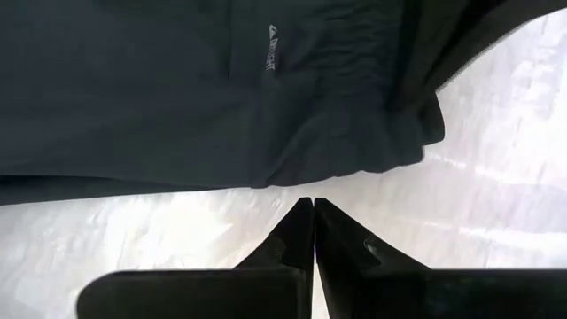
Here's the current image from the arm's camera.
A string stretched from the point at <368, 109> to the point at <147, 196> would measure 0.166 meters.
A string stretched from the point at <183, 167> to the point at <20, 118> would measure 0.108 meters.
A string stretched from the point at <276, 240> to the point at <547, 26> would measure 0.289 meters.
From the viewpoint of this photo, the point at <547, 196> is 0.223 meters away.
The camera's distance to the point at <20, 118> comes out to 0.183 meters.
